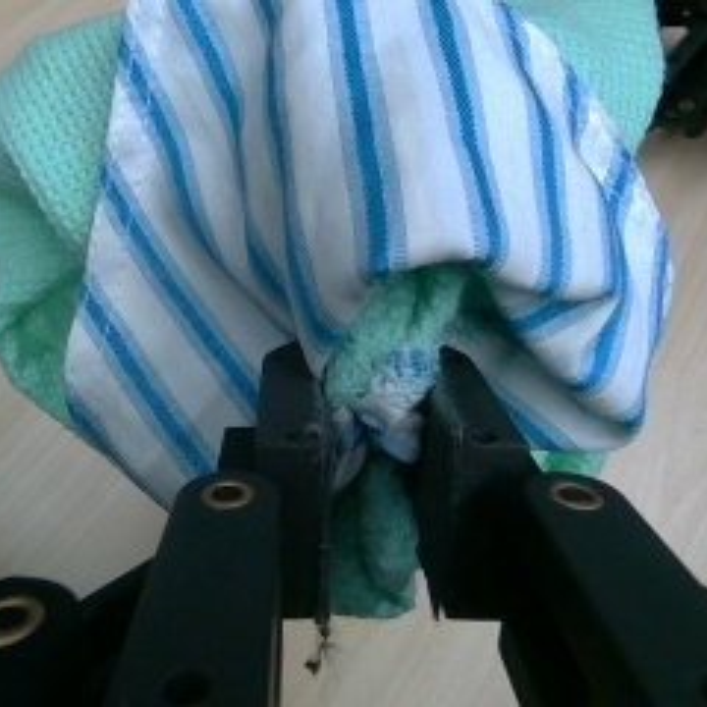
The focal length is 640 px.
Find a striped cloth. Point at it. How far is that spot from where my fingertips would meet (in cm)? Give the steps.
Where the fingertips would meet: pixel (361, 396), depth: about 11.4 cm
Striped cloth: pixel (360, 142), depth: about 7.7 cm
Forward = object depth - fingertip depth = 7.7 - 11.4 = -3.7 cm
Right of the fingertips: about -0.3 cm
Down from the fingertips: about -3.3 cm
Straight-line distance = sqrt(forward^2 + right^2 + down^2) = sqrt((-3.7)^2 + (-0.3)^2 + (-3.3)^2) = 5.0 cm
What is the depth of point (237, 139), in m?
0.10
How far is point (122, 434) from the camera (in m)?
0.11
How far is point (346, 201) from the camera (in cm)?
7.7
